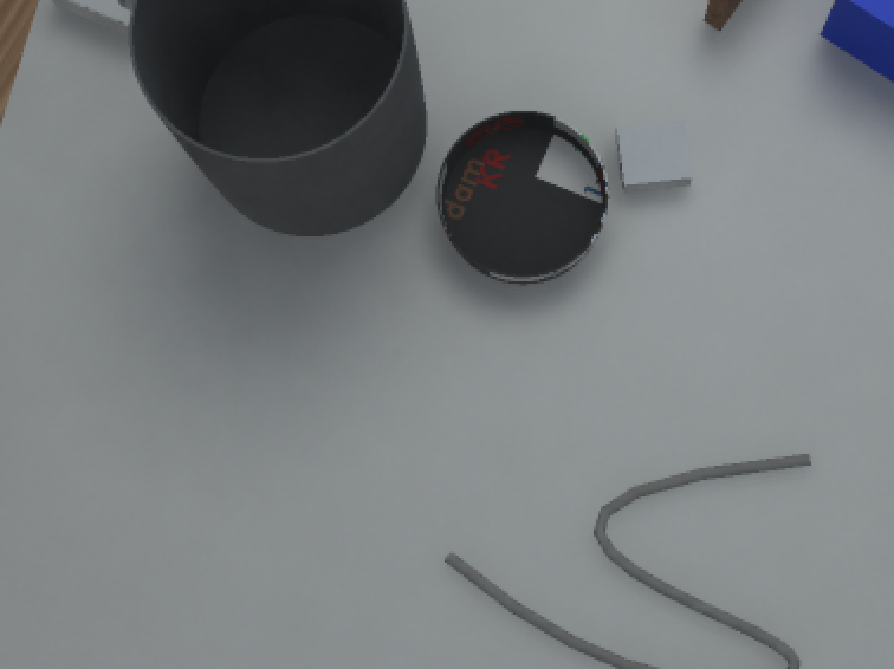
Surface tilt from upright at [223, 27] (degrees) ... 1
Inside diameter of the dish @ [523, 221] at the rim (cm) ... 6.7
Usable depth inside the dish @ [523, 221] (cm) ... 1.8
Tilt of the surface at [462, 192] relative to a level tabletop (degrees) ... 1
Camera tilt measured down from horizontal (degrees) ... 80
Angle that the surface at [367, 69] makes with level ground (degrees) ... 0
